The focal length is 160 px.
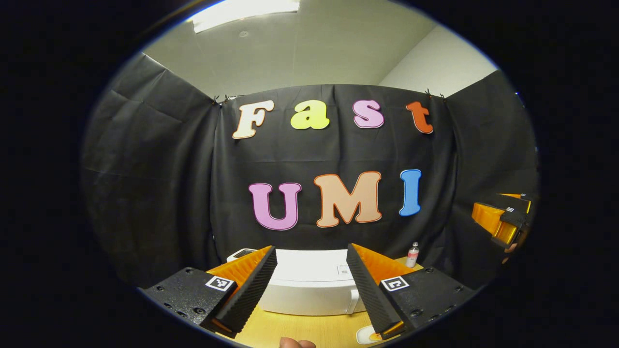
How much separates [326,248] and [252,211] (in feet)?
1.543

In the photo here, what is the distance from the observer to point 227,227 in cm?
81.0

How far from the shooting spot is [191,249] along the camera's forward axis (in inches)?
23.66

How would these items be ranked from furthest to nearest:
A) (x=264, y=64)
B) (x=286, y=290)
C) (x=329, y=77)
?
(x=329, y=77) > (x=264, y=64) > (x=286, y=290)

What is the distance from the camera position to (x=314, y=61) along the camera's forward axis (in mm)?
1613

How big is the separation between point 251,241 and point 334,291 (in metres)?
0.633

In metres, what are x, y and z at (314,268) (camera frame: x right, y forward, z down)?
(0.018, 0.442, 0.354)

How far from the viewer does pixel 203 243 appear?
2.315 feet

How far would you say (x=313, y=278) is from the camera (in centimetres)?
37.4

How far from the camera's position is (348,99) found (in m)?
0.881

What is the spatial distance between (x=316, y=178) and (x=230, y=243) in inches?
27.82

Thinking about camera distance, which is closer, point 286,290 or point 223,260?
point 286,290

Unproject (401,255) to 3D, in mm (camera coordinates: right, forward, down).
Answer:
(575, 726, 560)

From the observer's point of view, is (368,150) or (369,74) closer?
(368,150)

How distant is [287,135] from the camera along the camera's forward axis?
0.858 metres

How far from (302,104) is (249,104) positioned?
40.3 cm

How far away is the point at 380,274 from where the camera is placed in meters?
0.080

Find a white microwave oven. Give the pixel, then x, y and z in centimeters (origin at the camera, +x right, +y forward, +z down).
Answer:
(309,282), at (0.1, 35.2, 35.3)
